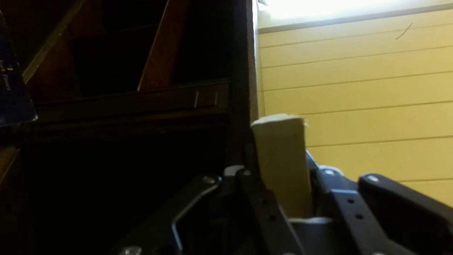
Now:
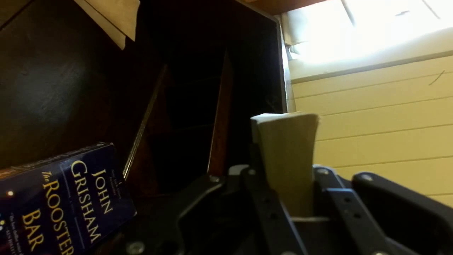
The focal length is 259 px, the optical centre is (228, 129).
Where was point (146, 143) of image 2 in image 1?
[67, 47]
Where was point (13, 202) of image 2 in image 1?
out of view
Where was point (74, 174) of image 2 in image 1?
out of view
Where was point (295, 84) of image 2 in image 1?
[262, 34]
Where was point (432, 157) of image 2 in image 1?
[397, 105]
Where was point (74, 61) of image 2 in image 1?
out of view
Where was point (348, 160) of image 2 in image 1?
[313, 108]
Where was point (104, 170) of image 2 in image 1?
out of view
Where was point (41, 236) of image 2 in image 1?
out of view
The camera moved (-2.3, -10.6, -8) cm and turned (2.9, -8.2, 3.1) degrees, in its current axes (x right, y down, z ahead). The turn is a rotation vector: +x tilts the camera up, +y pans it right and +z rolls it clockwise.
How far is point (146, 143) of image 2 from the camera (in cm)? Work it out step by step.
In image 1: (67, 47)
Lens distortion: small
Corrected for the turn = (67, 47) rotated by (-2.9, 8.2, -3.1) degrees = (113, 74)
Disparity in y = 74 - 143 = -69 px
Pixels from centre = 74 - 129 = -55 px
Depth = (focal length × move down - pixels from centre × move ahead) / disparity = (259 × (-10.6) - (-55) × (-8)) / (-69) = (-2745.4 - 440) / (-69) = -3185.4 / (-69) = 46.2 cm
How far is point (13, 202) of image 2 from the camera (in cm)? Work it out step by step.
In image 1: out of view, so can't triangulate
Estimated depth ≈ 22.6 cm
